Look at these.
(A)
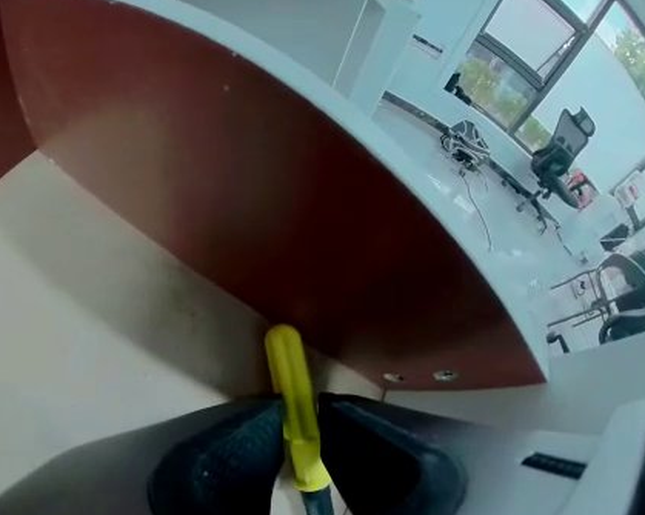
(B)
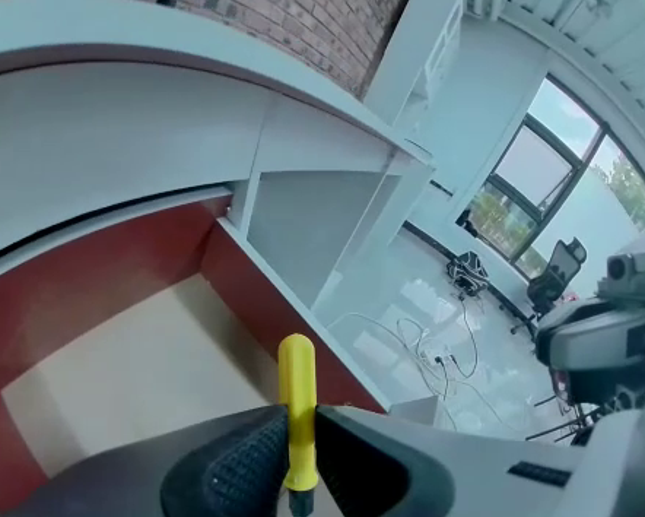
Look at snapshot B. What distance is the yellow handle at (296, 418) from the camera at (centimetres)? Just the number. 9.4
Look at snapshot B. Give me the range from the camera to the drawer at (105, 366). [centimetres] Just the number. 13.7
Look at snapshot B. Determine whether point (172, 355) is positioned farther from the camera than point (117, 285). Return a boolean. True
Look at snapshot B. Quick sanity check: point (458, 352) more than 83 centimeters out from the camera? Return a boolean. True
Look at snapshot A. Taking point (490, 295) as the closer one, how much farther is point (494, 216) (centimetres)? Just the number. 160.3
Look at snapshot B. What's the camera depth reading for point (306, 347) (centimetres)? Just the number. 10.9
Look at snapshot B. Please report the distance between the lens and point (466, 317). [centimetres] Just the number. 169.8
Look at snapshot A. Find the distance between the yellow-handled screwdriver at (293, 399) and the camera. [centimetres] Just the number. 10.1
